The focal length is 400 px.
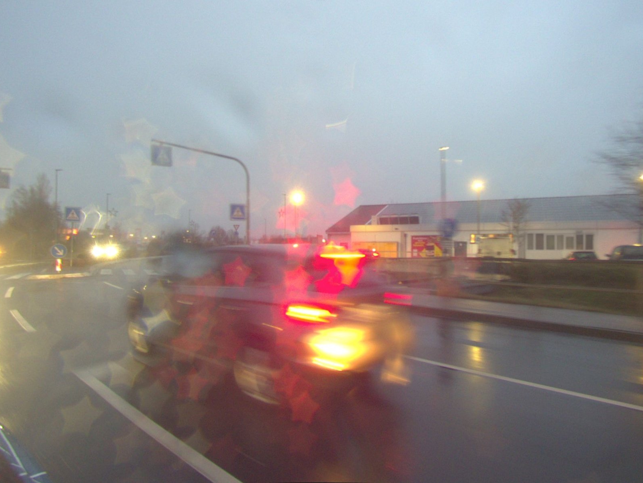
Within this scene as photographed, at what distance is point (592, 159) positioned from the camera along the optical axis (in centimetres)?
1342

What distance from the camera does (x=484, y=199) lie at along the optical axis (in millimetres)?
11394

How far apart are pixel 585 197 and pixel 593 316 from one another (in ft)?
30.2

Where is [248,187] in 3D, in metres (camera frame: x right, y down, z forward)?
(-3.74, -2.67, 20.55)

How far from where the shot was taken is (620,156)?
13.2 m

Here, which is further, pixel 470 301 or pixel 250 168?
pixel 250 168

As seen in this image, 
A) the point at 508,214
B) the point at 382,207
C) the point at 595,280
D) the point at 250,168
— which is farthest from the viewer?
the point at 382,207

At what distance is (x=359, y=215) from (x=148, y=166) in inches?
1878

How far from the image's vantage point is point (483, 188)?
1139 cm

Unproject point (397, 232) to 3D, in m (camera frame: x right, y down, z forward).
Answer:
(8.68, -1.03, 45.75)

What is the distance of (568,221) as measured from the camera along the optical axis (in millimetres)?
38155

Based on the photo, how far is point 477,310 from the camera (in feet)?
36.4

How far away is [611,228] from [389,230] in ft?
68.8

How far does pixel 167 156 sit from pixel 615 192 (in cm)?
1822

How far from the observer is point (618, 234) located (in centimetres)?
3645

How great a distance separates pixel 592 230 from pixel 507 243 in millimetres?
18746

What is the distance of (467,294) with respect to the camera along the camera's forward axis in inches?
452

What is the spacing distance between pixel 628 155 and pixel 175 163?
1746 centimetres

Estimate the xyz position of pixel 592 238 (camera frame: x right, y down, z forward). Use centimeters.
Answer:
(2533, -32, 3736)

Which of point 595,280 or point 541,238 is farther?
point 541,238

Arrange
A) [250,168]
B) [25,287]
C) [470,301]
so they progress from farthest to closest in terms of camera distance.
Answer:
1. [250,168]
2. [25,287]
3. [470,301]

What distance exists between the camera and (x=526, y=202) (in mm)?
29270
